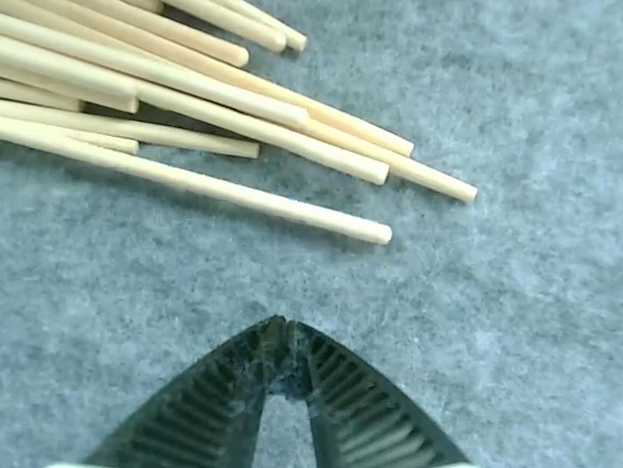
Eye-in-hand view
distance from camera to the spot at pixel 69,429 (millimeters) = 135
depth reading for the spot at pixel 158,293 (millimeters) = 140
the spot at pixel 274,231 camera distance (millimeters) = 142
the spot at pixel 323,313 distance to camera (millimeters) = 138
